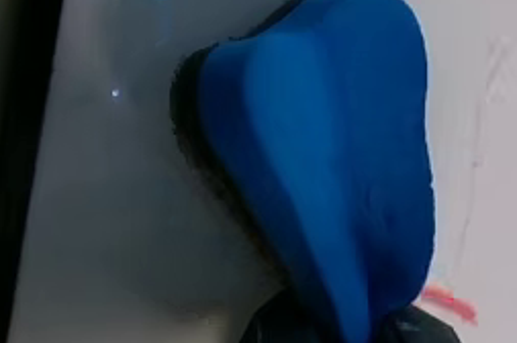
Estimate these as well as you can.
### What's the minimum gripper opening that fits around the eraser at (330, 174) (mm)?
41

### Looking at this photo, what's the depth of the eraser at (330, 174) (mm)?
107

